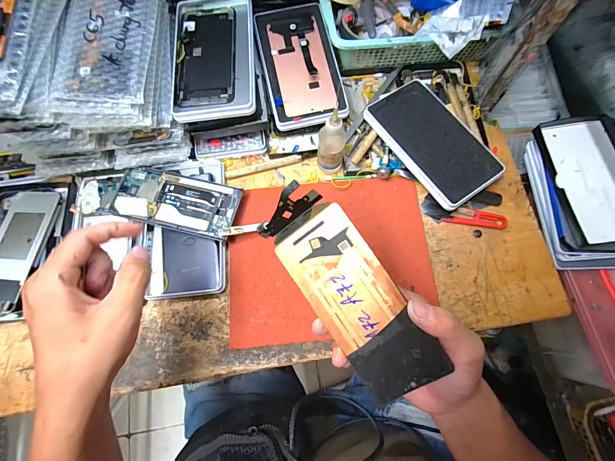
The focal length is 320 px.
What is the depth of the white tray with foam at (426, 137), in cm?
43.3
